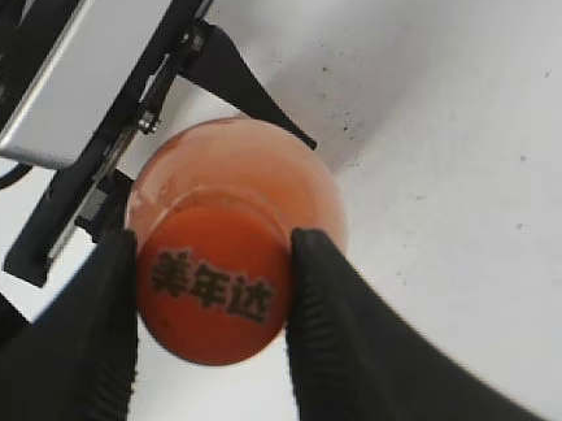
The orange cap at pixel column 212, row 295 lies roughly 0.007 meters from the fingertips.
